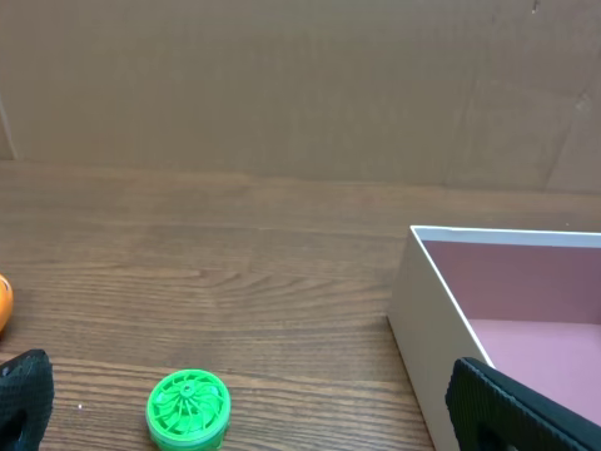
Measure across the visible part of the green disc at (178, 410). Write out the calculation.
Real size ~ 4.9 cm
Endpoints: (147, 410), (229, 410)
Apparent size = 229 - 147 = 82 px
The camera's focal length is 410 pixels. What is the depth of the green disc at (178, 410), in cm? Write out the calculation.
Depth = focal length * real size / apparent size = 410 * 4.9 / 82 = 24.5 cm
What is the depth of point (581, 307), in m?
0.344
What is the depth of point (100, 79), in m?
0.555
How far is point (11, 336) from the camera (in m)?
0.320
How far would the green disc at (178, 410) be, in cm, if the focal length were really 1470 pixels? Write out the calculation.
Depth = focal length * real size / apparent size = 1470 * 4.9 / 82 = 87.8 cm
